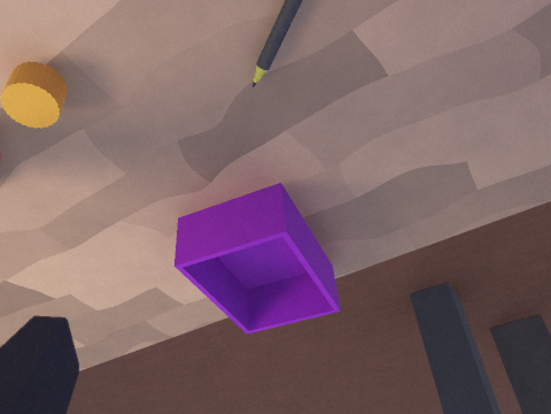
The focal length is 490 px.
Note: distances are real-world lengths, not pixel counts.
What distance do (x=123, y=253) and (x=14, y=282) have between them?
0.139 meters

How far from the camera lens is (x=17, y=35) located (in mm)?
306

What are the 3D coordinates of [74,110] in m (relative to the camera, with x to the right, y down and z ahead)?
(-0.151, -0.072, 0.355)

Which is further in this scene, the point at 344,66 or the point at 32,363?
the point at 344,66

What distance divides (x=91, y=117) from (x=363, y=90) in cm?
20.5

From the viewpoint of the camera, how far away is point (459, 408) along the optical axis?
1930mm

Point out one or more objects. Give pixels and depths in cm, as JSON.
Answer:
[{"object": "cap", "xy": [33, 94], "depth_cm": 31.3}, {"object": "bin", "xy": [260, 270], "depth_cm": 52.8}, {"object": "pen", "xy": [276, 37], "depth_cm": 31.3}]

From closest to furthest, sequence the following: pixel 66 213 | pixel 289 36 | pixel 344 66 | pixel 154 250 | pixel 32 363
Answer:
pixel 32 363 → pixel 289 36 → pixel 344 66 → pixel 66 213 → pixel 154 250

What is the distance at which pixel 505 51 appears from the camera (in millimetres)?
347

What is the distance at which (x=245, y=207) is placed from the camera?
1.406ft

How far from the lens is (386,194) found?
0.452m

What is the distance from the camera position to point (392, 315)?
245.2cm

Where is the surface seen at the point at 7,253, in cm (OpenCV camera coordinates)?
(-27.4, 4.8, 48.0)

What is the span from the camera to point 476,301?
239.5 cm

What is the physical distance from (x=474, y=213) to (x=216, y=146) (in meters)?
0.261

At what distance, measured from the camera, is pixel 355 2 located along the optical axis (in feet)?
1.019

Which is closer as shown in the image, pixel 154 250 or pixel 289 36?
pixel 289 36

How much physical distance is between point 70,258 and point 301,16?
340 millimetres
